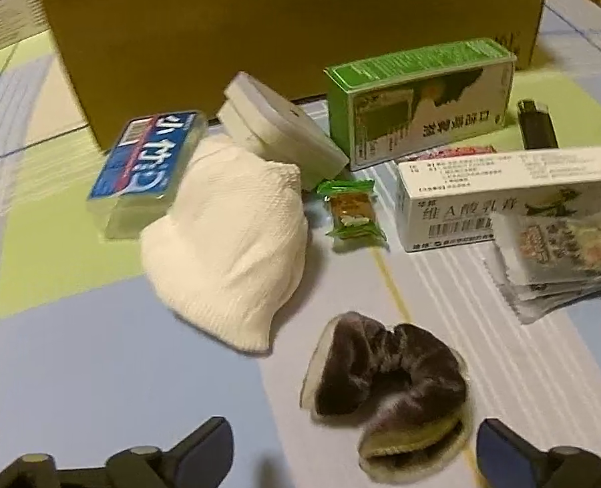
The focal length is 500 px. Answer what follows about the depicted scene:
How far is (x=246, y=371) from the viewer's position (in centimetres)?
21.4

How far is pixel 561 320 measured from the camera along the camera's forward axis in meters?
0.214

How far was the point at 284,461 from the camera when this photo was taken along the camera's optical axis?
186 mm

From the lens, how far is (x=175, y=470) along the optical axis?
105 mm

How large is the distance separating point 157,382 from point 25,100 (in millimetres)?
343

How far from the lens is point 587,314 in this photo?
214 mm

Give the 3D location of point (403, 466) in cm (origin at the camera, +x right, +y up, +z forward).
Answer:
(3.8, -8.5, 17.4)

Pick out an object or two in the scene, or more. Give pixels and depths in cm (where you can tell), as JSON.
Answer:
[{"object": "dark brown fuzzy sock", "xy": [388, 395]}, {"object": "blue box", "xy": [149, 161], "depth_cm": 27.0}, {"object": "white medicine box", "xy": [509, 195], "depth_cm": 22.5}, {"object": "open cardboard box", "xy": [302, 1], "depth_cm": 28.3}, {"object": "green box", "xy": [423, 99], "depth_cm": 27.3}, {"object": "grey square case", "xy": [279, 121], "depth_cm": 23.7}]

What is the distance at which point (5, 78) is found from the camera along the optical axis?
17.68 inches

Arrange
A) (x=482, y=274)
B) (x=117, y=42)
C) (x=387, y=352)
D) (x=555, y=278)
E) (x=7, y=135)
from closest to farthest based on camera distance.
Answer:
(x=387, y=352), (x=555, y=278), (x=482, y=274), (x=117, y=42), (x=7, y=135)

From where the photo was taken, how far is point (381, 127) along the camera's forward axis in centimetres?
27.8

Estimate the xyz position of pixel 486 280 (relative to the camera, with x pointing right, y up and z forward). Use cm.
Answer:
(9.1, -1.7, 23.3)

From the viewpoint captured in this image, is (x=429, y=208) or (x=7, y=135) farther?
(x=7, y=135)

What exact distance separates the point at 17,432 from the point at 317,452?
14.7 cm

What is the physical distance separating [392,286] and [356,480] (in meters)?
0.095

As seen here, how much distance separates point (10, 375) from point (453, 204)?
0.786 ft

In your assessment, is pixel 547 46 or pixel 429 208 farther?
pixel 547 46

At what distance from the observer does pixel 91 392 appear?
213 mm
